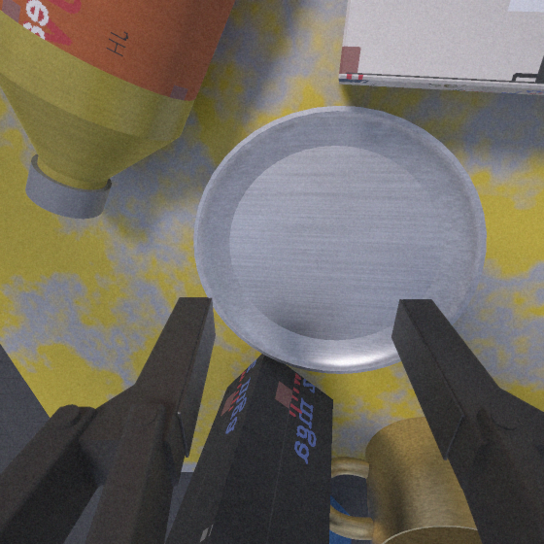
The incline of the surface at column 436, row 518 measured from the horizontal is 90°.
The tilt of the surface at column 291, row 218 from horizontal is 0°.
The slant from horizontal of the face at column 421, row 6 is 0°.
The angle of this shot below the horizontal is 63°.
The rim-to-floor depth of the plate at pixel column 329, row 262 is 0.4 inches.
